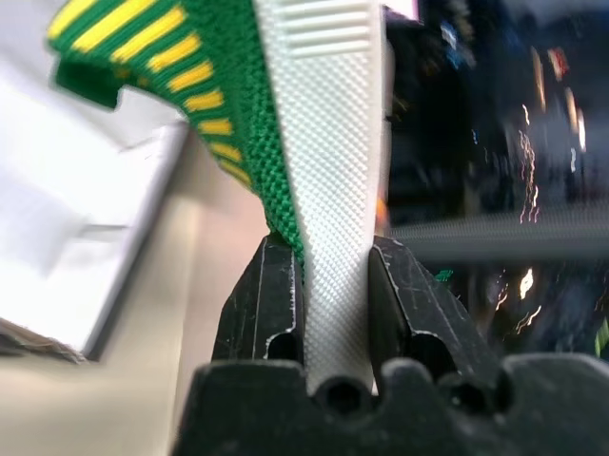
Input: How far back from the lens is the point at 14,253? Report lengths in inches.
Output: 7.5 inches
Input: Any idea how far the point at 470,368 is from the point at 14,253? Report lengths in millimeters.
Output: 216 millimeters
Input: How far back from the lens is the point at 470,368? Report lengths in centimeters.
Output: 6.4 centimeters
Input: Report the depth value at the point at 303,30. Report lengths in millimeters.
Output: 64 millimeters
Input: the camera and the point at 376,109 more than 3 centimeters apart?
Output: yes
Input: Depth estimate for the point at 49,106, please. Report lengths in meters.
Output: 0.216 meters
